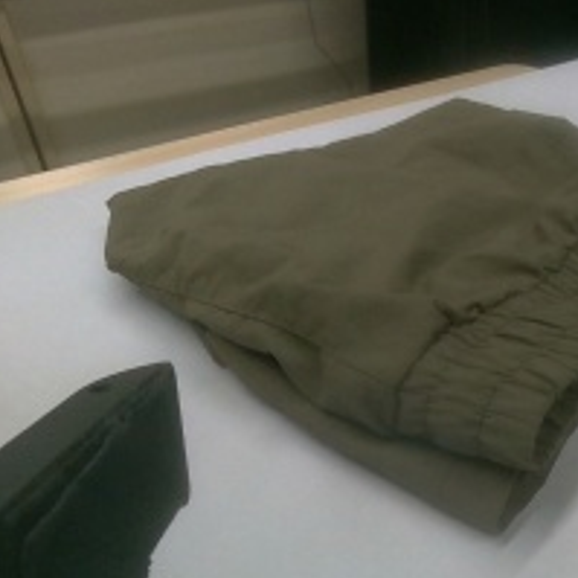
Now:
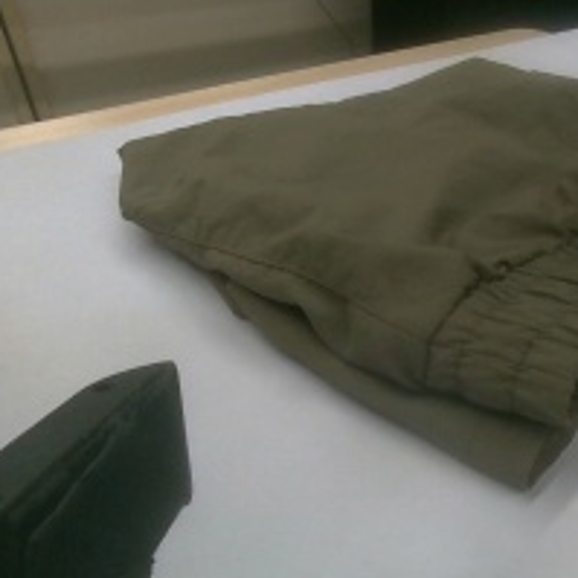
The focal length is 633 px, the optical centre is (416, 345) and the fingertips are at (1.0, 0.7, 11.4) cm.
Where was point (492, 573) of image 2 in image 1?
out of view
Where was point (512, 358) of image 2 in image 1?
[478, 403]
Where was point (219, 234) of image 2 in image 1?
[198, 284]
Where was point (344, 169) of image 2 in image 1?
[325, 215]
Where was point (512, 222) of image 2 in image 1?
[489, 262]
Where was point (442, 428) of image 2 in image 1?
[414, 473]
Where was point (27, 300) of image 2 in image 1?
[14, 354]
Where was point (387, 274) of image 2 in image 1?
[357, 322]
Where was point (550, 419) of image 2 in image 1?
[516, 464]
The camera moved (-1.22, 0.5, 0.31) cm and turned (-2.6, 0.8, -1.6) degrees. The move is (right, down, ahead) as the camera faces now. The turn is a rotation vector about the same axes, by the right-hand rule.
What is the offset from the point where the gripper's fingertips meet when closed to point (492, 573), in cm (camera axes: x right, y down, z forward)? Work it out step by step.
In image 1: out of view, so can't triangulate
Depth by eye: about 16.3 cm
Right of the camera = (x - centre x) * depth / focal length = (492 - 416) * 16.3 / 633 = 2.0 cm
Down from the camera = (y - centre y) * depth / focal length = (573 - 345) * 16.3 / 633 = 5.9 cm
Offset = (right, down, depth) - fingertips = (2.0, 5.9, 16.3) - (1.0, 0.7, 11.4) = (1.0, 5.2, 4.9) cm
Is that point where the fingertips would close? no
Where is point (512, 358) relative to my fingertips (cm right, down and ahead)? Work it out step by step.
In image 1: (478, 403)
Lens distortion: small
With the camera's turn undone = (478, 403) rotated by (2.6, -0.8, 1.6) degrees = (468, 376)
Parallax in x = 468 - 512 = -44 px
Pixels from centre = 468 - 416 = 52 px
Depth = (focal length * move right - pixels from centre * move ahead) / parallax = (633 * (-1.22) - 52 * 0.31) / (-44) = (-772.26 - 16.12) / (-44) = -788.38 / (-44) = 17.9 cm
Right of the camera = (x - centre x) * depth / focal length = (512 - 416) * 17.9 / 633 = 2.7 cm
Down from the camera = (y - centre y) * depth / focal length = (358 - 345) * 17.9 / 633 = 0.4 cm
Offset = (right, down, depth) - fingertips = (2.7, 0.4, 17.9) - (1.0, 0.7, 11.4) = (1.7, -0.3, 6.5) cm
Is that point where the fingertips would close? no
